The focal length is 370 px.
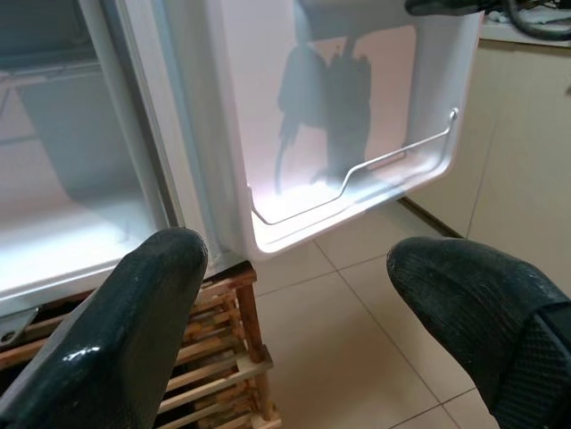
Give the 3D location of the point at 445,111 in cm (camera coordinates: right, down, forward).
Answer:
(17.8, -11.9, 41.8)

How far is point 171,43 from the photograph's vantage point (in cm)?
27.0

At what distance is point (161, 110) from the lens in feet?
0.961

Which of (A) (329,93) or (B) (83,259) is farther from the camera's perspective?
(B) (83,259)

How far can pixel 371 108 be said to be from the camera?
38.2 cm

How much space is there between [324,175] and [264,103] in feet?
0.346

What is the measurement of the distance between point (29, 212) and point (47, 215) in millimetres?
27

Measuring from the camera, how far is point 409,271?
0.313 feet

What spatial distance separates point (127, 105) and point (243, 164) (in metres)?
0.112

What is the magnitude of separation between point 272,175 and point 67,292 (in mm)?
266

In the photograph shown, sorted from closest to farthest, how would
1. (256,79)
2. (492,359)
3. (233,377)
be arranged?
(492,359)
(256,79)
(233,377)

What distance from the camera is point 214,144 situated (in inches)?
11.65

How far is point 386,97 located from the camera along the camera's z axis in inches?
15.07

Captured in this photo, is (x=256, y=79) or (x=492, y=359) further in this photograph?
(x=256, y=79)

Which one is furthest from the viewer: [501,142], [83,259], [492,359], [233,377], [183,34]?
[501,142]

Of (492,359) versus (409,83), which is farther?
(409,83)

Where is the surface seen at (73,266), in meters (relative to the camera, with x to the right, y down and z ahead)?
(-0.253, 0.060, 0.422)

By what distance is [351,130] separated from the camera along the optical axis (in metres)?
0.385

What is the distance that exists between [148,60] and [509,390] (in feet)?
0.958

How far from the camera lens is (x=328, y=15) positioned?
318mm

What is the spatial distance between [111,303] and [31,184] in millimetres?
554

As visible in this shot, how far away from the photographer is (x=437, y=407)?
2.850 feet

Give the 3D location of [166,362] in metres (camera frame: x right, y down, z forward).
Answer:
(-0.026, 0.031, 0.077)
